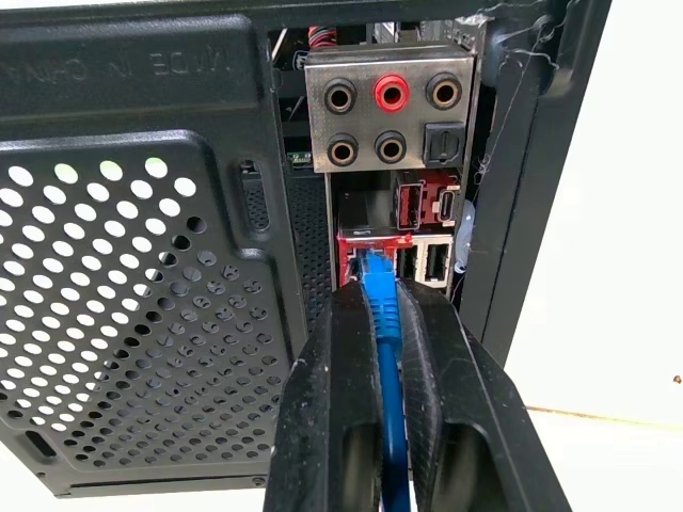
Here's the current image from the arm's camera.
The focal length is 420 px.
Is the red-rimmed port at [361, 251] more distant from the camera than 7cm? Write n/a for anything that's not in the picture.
yep
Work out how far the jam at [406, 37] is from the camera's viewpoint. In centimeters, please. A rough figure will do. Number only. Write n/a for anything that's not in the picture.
n/a
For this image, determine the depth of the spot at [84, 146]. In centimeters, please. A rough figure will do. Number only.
9
